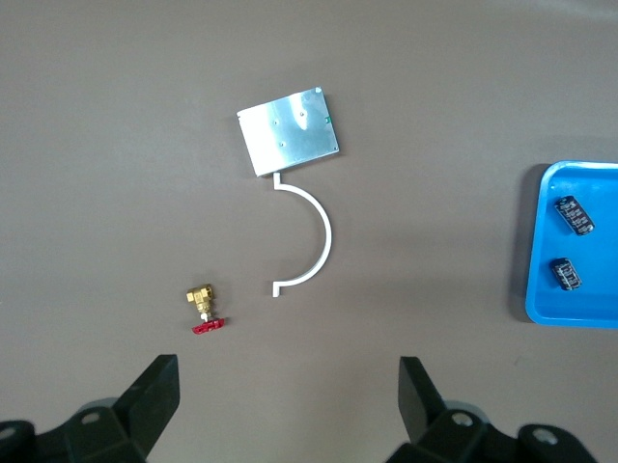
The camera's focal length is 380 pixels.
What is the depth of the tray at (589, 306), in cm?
60.7
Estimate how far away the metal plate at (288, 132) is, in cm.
56.3
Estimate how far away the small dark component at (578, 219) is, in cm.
58.3
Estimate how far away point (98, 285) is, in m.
0.623
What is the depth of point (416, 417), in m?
0.125
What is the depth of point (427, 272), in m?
0.621
